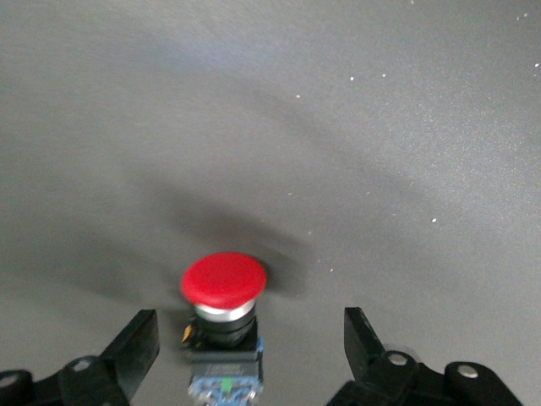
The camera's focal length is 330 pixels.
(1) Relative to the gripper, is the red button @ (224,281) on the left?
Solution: yes
